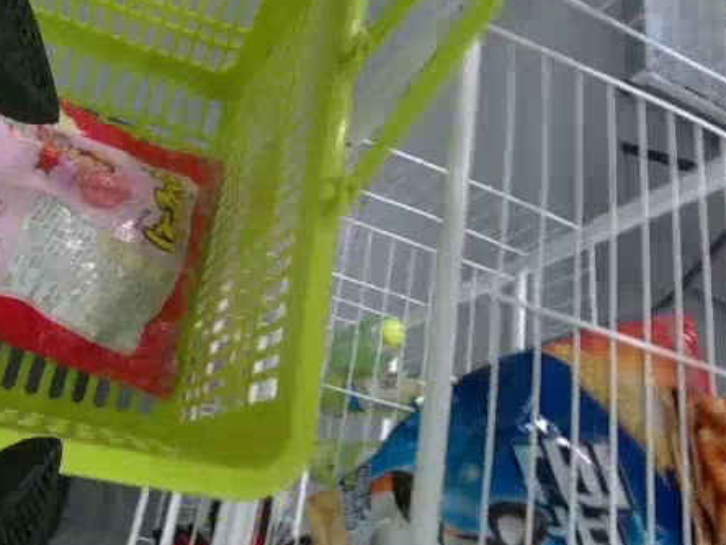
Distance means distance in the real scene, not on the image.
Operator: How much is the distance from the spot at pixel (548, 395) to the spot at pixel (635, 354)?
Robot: Around 5.1 centimeters
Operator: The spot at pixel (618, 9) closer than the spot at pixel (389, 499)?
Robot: Nope
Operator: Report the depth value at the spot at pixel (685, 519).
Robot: Around 31.8 centimeters
